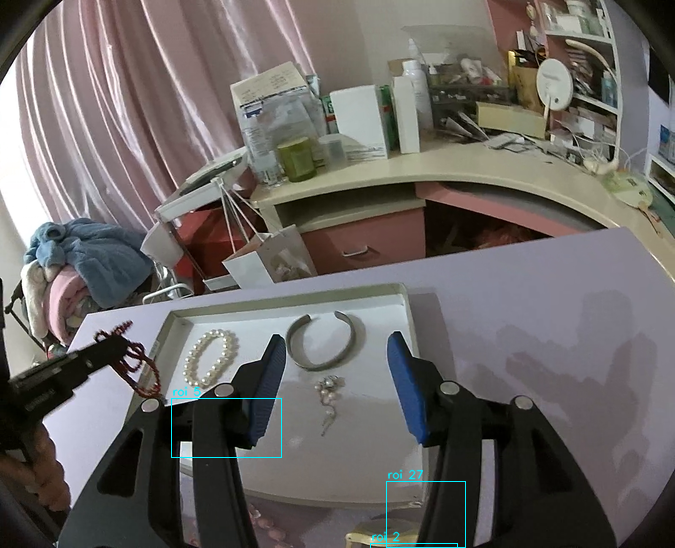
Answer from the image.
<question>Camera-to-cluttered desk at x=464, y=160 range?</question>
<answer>approximately 19.8 inches</answer>
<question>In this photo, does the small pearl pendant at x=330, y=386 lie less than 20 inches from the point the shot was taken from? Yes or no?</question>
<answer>yes</answer>
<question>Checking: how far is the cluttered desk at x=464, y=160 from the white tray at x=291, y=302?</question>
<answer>approximately 19.7 inches</answer>
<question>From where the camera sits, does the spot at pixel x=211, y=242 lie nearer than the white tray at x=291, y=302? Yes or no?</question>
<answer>no</answer>
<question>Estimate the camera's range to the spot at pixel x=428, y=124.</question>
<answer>approximately 25.8 inches</answer>
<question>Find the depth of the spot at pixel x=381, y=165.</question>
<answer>approximately 22.1 inches</answer>
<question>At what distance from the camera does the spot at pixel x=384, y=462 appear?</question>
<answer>approximately 5.9 inches</answer>
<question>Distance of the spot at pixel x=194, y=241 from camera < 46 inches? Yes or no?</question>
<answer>yes</answer>
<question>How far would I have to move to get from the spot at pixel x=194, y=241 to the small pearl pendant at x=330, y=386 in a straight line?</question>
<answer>approximately 23.0 inches</answer>
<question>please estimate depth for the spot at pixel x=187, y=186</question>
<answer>approximately 24.2 inches</answer>
